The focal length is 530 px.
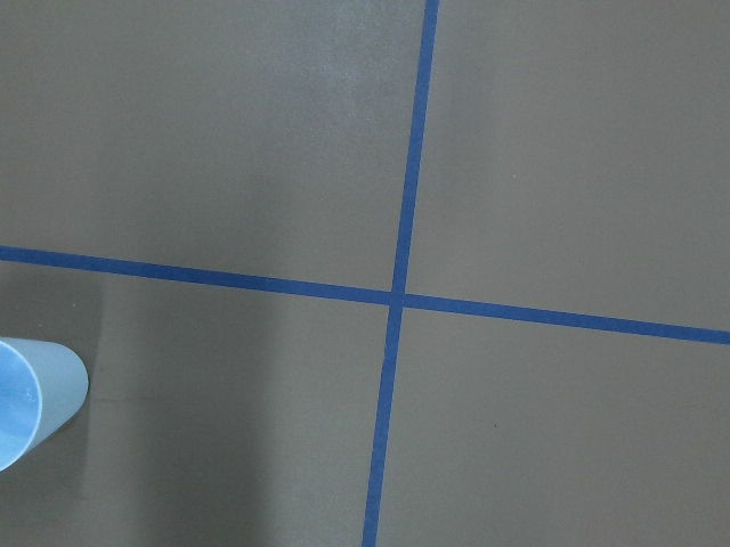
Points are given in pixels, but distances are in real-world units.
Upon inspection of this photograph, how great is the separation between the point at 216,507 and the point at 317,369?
0.393 ft

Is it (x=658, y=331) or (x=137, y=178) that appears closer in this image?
(x=137, y=178)

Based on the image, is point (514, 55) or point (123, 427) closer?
point (123, 427)

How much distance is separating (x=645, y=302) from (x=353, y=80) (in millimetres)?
281

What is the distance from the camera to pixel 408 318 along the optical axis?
0.39 meters

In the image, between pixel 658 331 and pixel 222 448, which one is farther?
pixel 658 331

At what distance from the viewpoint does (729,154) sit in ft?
1.37

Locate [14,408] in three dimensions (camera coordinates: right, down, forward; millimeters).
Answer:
(-236, 92, 352)

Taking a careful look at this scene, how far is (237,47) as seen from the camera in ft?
1.27

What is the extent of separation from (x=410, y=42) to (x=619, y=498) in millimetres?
381

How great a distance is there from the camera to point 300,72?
0.39 meters

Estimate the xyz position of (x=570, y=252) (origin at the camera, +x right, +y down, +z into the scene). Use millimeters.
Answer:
(157, -15, 403)

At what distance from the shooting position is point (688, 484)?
403 millimetres

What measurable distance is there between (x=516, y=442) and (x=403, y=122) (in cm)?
25.5

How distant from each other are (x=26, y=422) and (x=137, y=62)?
0.26 m

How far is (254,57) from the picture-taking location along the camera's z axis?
0.39 meters

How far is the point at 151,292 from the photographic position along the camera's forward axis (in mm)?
375

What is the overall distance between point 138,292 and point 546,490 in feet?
1.09

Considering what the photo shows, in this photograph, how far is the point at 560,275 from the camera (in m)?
0.40

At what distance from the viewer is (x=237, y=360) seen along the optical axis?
37.8 centimetres

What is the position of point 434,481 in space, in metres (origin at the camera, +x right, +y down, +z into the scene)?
(0.050, 0.154, 0.386)
